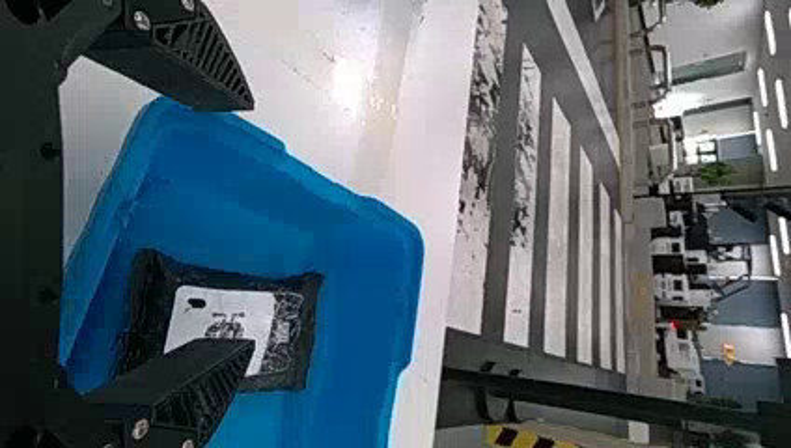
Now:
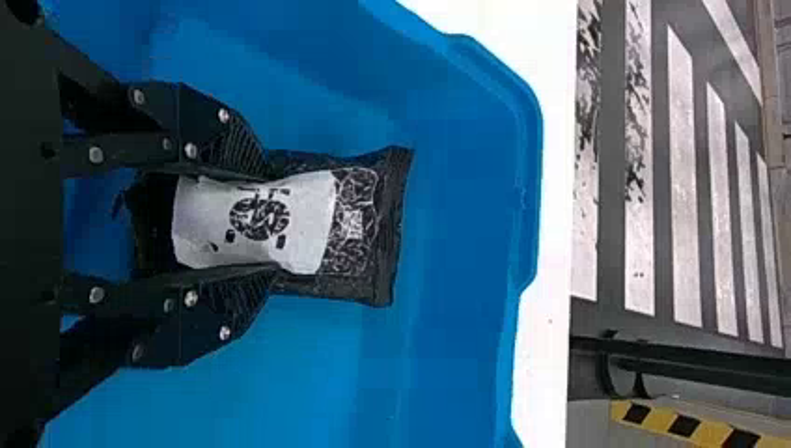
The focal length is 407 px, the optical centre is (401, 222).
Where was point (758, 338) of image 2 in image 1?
[607, 366]
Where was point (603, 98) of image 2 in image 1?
[498, 154]
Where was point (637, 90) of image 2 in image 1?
[526, 149]
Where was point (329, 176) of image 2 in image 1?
[271, 299]
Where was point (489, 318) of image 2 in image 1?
[375, 394]
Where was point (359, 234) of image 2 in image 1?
[286, 339]
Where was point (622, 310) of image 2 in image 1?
[501, 343]
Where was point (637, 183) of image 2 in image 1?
[520, 230]
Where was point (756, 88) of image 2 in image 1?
[616, 155]
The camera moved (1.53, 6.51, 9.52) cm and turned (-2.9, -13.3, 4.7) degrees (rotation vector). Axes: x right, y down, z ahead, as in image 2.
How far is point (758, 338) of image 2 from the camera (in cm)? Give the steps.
In image 1: (607, 366)
Lens distortion: small
Corrected for the turn = (607, 366) rotated by (2.9, 13.3, -4.7) degrees = (752, 341)
Parallax in x = 752 - 758 = -6 px, too small to triangulate
Depth ≈ 399.8 cm
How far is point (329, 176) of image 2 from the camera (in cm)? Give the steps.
In image 1: (271, 299)
Lens distortion: small
Corrected for the turn = (271, 299) rotated by (2.9, 13.3, -4.7) degrees = (376, 281)
Parallax in y = 281 - 176 = 105 px
Pixels from centre = 281 - 222 = 59 px
Depth = (focal length × move down - pixels from centre × move ahead) / parallax = (407 × 6.51 - 59 × 9.52) / 105 = (2649.57 - 561.68) / 105 = 2087.89 / 105 = 19.9 cm
